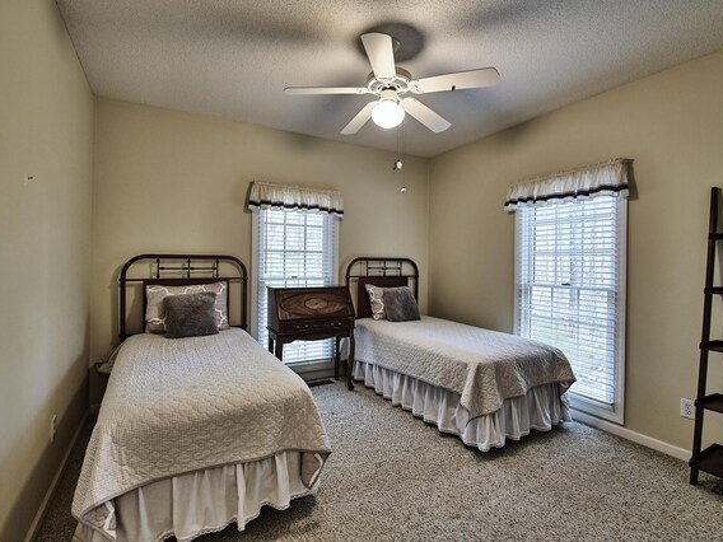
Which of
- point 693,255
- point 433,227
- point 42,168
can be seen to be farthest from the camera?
point 433,227

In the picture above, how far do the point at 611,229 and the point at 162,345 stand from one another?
352 cm

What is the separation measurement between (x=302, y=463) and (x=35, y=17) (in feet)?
8.15

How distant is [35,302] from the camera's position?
173 cm

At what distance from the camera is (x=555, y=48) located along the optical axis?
238 cm

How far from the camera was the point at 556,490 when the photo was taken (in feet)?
7.16

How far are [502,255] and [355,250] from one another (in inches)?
62.4

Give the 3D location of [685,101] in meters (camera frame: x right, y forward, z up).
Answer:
(2.18, 2.55, 1.15)

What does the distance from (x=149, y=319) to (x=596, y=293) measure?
367cm

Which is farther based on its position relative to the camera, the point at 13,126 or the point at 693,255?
the point at 693,255

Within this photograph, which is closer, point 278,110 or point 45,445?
point 45,445

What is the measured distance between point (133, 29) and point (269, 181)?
1.73 m

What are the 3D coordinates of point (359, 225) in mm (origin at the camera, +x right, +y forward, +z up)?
(-26, 4340, 530)

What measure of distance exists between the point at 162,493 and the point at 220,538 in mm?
367

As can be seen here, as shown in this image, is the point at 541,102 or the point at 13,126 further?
the point at 541,102

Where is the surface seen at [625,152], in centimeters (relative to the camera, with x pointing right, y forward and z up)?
(200, 286, 90)

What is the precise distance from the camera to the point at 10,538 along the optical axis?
1.45m

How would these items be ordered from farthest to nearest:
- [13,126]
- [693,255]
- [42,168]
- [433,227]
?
[433,227] > [693,255] > [42,168] > [13,126]

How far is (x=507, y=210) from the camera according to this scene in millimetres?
3737

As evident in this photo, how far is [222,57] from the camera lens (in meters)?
2.48

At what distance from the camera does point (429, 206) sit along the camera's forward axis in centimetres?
482

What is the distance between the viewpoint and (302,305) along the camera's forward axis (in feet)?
11.5

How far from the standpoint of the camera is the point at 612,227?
2.94m
